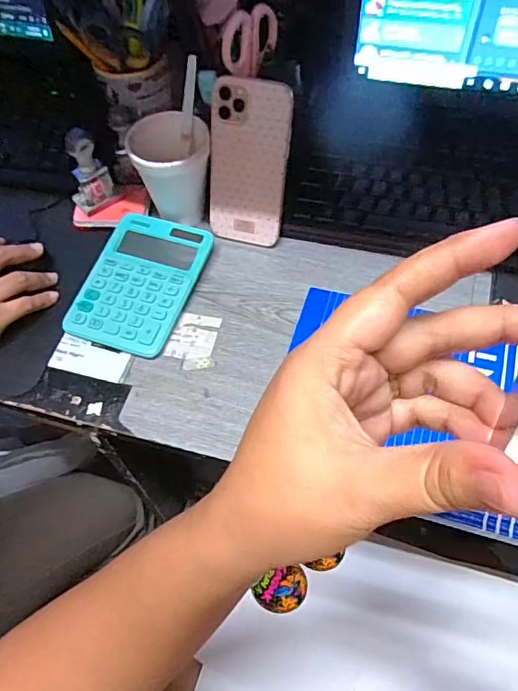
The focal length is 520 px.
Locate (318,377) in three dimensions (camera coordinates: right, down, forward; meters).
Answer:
(0.020, 0.011, 0.176)

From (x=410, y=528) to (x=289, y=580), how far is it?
14.2 cm

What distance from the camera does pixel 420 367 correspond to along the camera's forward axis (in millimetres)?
204

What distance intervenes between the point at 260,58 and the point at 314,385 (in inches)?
16.07

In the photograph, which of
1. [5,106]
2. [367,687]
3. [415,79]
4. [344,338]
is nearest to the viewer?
[344,338]

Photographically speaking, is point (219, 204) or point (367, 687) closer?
point (367, 687)

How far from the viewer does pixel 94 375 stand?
18.35 inches

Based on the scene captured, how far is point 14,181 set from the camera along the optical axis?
0.60 meters

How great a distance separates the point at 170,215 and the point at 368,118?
223 millimetres

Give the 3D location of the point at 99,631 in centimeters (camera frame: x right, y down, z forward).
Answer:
(-7.3, 13.1, 22.3)

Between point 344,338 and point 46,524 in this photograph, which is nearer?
point 344,338

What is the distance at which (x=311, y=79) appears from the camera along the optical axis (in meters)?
0.56

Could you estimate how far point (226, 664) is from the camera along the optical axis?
18.32 inches

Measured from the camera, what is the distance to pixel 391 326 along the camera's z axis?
6.94 inches

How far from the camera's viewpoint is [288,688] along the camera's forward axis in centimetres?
45.4

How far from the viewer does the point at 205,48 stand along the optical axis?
0.50m

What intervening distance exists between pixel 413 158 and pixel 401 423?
0.42 meters

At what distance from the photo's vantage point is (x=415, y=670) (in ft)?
1.48

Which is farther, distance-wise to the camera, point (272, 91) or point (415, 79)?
point (415, 79)

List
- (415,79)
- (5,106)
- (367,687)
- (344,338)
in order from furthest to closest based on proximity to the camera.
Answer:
(5,106), (415,79), (367,687), (344,338)

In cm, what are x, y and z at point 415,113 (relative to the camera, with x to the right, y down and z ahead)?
(15.4, -22.6, 53.5)

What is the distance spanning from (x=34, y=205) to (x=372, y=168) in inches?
14.74

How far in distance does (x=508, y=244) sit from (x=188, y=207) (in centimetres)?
42.3
